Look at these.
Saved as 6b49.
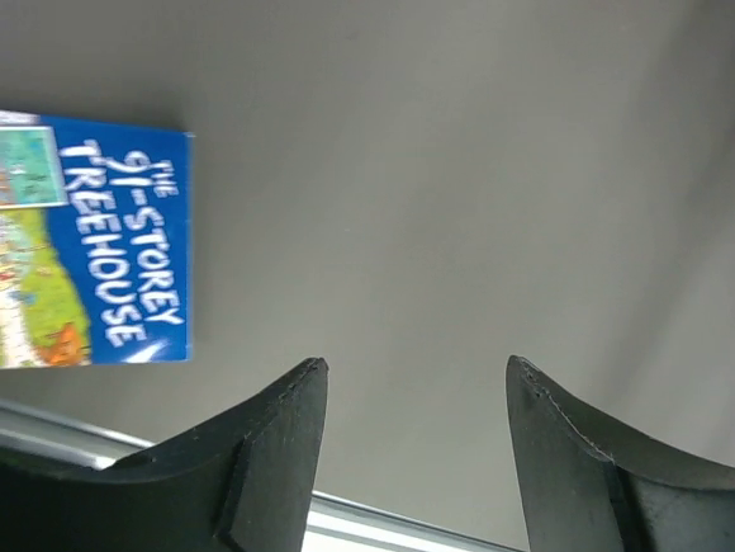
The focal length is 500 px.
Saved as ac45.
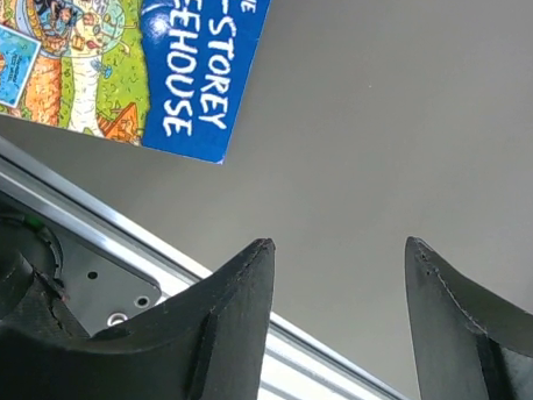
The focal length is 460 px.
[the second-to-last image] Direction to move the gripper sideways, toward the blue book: left.
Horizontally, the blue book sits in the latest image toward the left.
